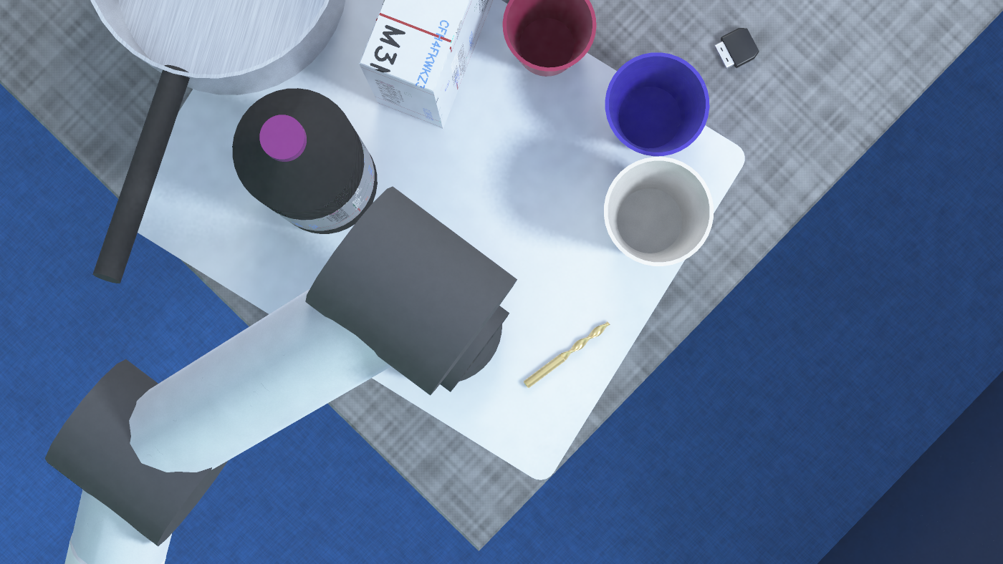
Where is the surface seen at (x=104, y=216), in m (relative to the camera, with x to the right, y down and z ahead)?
(-0.464, -0.077, 2.331)

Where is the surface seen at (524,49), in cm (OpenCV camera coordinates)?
(1.9, -19.1, 164.4)

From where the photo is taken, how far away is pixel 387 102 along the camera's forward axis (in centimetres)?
161.0

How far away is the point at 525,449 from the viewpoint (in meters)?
1.63

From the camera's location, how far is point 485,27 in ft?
5.41

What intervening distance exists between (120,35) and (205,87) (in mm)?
87

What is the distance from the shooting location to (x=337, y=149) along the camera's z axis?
4.560ft

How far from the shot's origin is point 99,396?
1.12 meters

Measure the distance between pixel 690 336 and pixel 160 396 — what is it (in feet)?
4.22

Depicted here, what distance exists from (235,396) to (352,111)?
61.6cm

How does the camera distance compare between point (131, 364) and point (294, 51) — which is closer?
point (131, 364)

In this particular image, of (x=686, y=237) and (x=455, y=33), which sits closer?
(x=455, y=33)

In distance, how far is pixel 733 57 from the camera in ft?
5.38

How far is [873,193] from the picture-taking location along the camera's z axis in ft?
7.65

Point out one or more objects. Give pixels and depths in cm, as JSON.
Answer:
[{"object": "plug", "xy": [736, 48], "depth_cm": 163.9}]

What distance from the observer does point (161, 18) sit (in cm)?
164.6

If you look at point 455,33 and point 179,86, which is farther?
point 179,86
